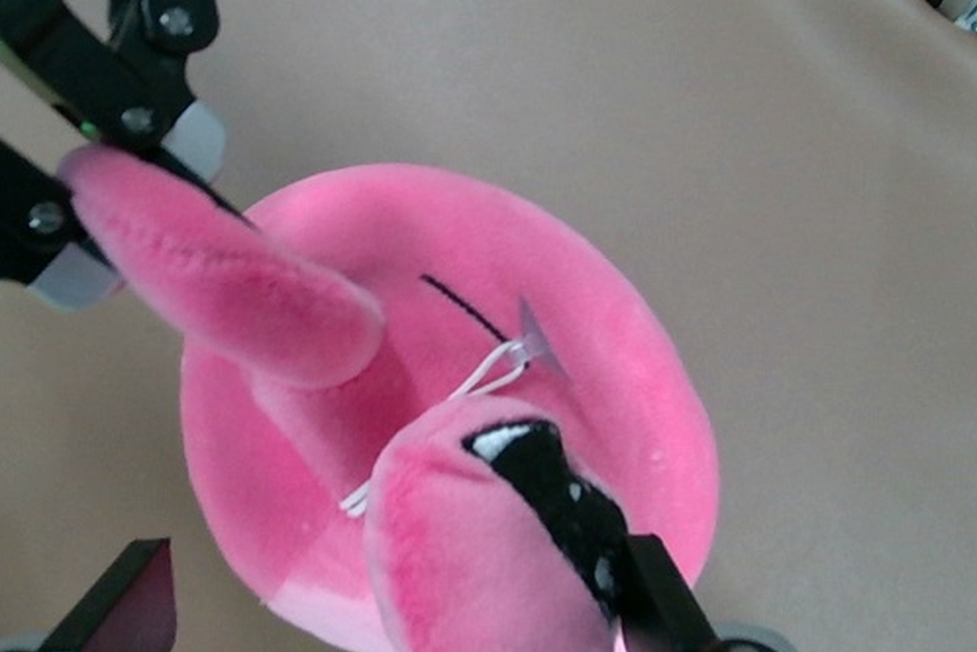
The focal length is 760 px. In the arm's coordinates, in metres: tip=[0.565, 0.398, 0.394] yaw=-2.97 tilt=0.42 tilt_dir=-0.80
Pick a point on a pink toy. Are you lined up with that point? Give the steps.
Pink toy: pixel (401, 507)
Spot straight below the gripper: (397, 546)
Error right in the image: about 0.008 m
Error up in the image: about 0.010 m
Image right, in the arm's axes = (cos(yaw), sin(yaw)) = (cos(-2.97), sin(-2.97)) = (-0.985, -0.171)
Image up, in the arm's axes = (-sin(yaw), cos(yaw)) = (0.171, -0.985)
Move = error right * image right + error up * image up = 0.008 * (-0.985, -0.171) + 0.010 * (0.171, -0.985) = (-0.006, -0.011) m
Target = tip + move = (0.565, 0.398) + (-0.006, -0.011) = (0.559, 0.387) m
Distance to move = sqrt((-0.006)^2 + (-0.011)^2) = 0.013 m
Lined up (within 0.02 m)? 0.013 < 0.02, so yes
